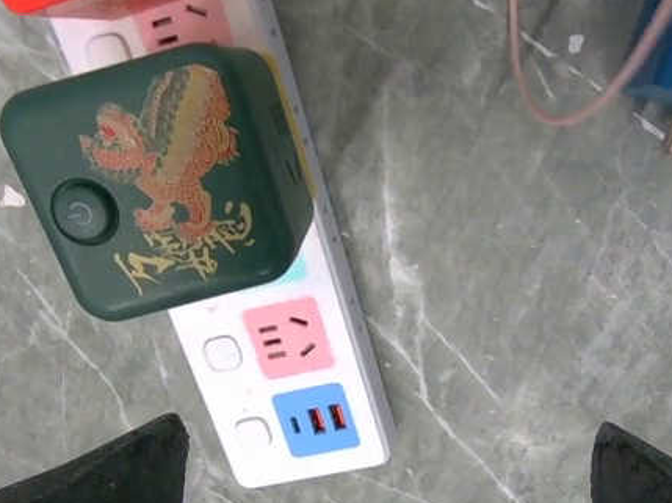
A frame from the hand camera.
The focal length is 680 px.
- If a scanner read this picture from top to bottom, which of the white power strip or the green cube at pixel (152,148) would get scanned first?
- the green cube
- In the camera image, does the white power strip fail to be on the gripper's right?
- yes
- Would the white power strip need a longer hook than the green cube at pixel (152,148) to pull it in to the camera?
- yes
